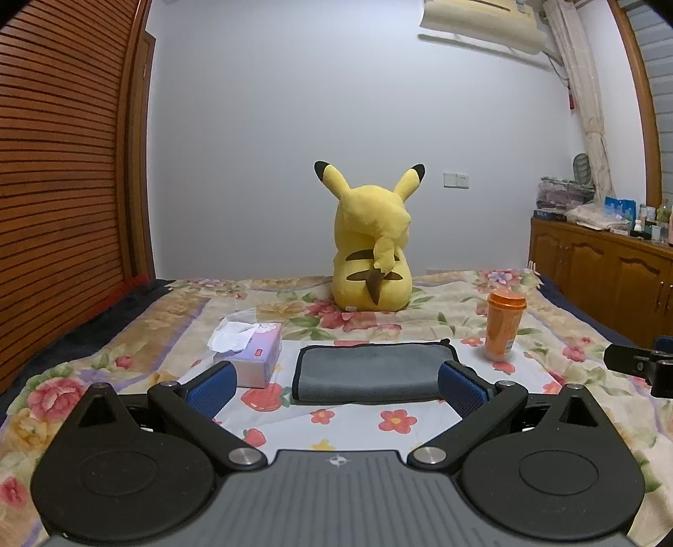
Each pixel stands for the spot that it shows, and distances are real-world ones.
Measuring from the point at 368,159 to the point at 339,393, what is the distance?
1.564 m

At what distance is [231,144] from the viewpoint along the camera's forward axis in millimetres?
1645

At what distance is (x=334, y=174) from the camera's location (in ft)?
3.079

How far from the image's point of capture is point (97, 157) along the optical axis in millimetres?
633

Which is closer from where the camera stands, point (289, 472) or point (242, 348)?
point (289, 472)

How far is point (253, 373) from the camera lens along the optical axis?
1.576ft

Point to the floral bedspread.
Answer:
[442,303]

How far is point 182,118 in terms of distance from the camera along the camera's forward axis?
1569mm

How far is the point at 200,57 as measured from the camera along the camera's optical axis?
144.6 centimetres

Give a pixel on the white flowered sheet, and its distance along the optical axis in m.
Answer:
(358, 420), 0.415 m

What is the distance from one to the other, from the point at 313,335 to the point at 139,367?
40.3 cm

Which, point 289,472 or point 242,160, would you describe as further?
point 242,160

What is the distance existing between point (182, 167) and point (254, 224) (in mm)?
616

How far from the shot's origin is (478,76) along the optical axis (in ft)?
5.049

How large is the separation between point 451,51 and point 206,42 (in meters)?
1.593

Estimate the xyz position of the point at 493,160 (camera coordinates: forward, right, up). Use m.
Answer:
(1.699, 0.978, 0.835)

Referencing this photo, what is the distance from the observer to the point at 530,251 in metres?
1.854

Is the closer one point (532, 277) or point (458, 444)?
point (458, 444)

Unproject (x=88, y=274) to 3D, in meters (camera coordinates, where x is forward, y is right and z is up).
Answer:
(0.647, -0.684, 0.046)
